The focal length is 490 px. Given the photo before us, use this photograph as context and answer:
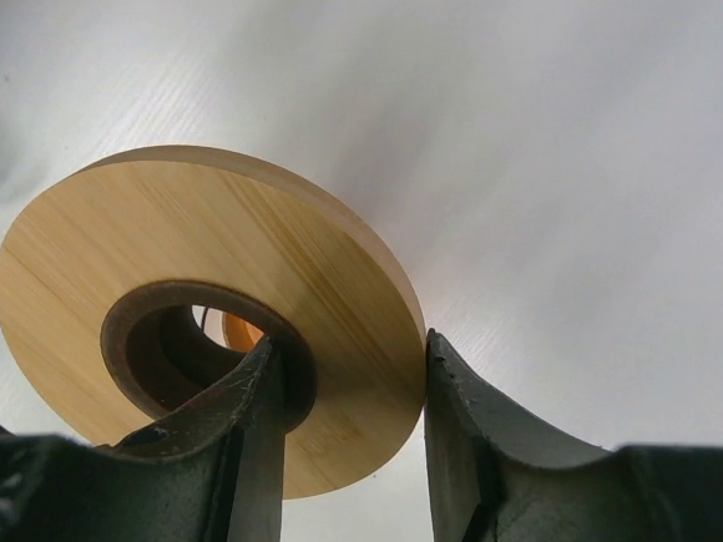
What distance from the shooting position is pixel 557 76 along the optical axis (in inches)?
12.74

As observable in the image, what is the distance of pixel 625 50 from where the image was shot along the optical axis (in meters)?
0.318

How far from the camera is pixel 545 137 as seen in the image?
329 mm

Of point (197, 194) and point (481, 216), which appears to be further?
point (481, 216)

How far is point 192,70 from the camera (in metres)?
0.342

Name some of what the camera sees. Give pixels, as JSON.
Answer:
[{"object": "wooden ring", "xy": [213, 241]}]

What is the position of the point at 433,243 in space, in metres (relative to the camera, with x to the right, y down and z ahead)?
(0.051, -0.019, 0.343)

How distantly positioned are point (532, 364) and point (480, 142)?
161mm

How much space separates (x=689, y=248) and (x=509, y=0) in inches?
8.24

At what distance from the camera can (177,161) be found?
10.5 centimetres

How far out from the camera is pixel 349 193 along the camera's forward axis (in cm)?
34.3

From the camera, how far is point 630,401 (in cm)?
34.4

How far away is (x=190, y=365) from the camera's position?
0.157 meters

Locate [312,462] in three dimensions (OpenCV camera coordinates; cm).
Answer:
(-1.5, 6.0, 15.1)

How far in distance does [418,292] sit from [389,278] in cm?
23.7

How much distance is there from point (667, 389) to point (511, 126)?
0.717 ft

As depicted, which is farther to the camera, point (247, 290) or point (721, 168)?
point (721, 168)

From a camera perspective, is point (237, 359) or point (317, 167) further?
point (317, 167)
